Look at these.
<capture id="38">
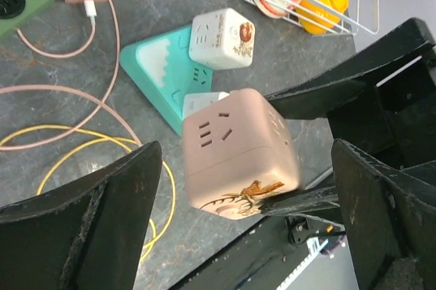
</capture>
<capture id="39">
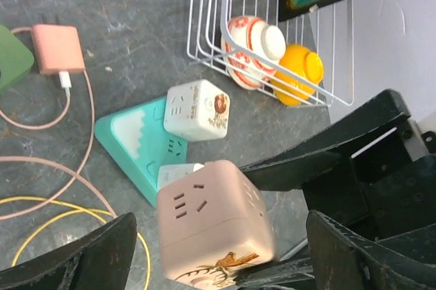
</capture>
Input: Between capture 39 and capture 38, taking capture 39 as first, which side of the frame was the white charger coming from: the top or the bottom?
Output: The bottom
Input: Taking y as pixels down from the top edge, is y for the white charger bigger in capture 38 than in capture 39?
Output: No
